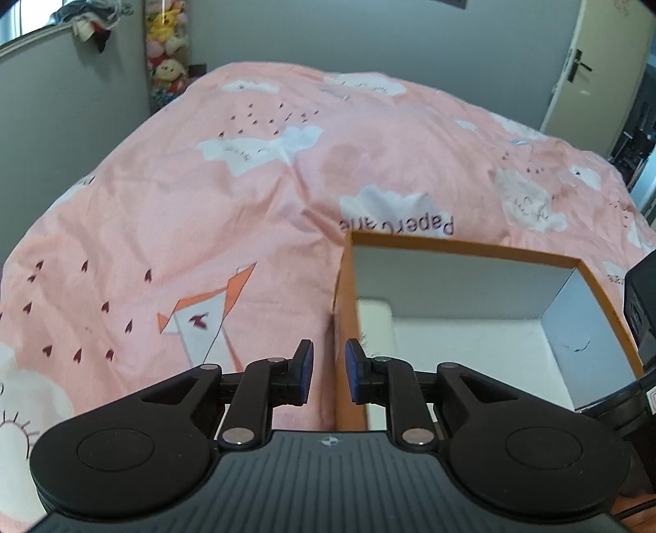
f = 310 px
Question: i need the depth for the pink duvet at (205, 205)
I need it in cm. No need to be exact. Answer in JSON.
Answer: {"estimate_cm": 36}

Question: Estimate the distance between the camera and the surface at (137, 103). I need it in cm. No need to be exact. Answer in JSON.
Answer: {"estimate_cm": 140}

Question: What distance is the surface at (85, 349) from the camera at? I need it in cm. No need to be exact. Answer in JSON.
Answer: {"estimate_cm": 23}

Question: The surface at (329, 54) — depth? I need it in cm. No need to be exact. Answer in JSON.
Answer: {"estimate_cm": 147}

